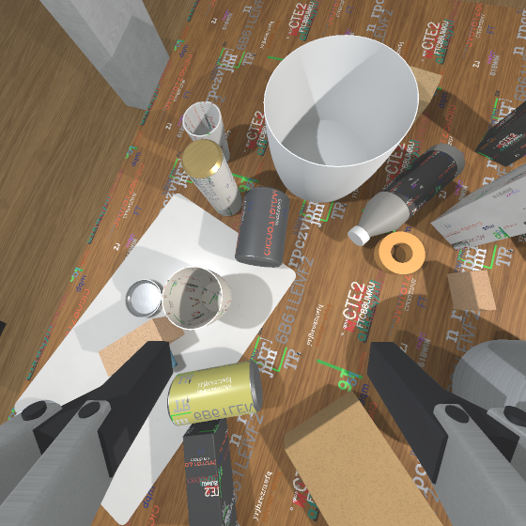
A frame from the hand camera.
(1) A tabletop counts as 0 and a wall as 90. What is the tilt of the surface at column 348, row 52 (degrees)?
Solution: 89
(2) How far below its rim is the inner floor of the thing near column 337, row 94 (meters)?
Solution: 0.121
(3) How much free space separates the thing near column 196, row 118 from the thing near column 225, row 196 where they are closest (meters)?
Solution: 0.041
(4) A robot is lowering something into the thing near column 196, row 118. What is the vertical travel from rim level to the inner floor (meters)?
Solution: 0.086
